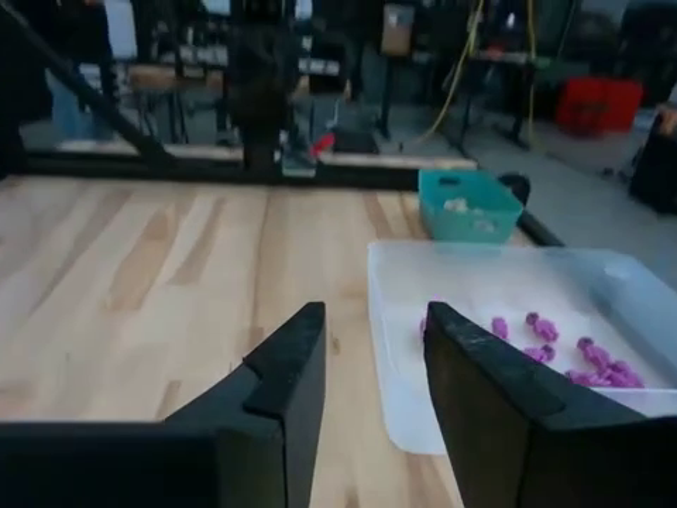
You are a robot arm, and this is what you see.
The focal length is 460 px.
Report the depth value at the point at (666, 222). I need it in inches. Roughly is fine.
From where the picture was taken, the point at (666, 222) is about 118 inches away.
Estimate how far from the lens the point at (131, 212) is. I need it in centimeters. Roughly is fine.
From the lens, the point at (131, 212) is about 59 centimeters away.
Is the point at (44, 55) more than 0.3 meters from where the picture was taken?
Yes.
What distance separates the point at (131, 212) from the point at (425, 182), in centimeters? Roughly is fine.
Measured in 3D, the distance from the point at (131, 212) to the point at (425, 182) is 39 centimeters.
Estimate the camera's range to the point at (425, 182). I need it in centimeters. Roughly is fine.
The distance from the camera to the point at (425, 182) is 63 centimeters.
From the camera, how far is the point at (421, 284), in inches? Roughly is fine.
From the viewpoint of this photo, the point at (421, 284) is 17 inches away.
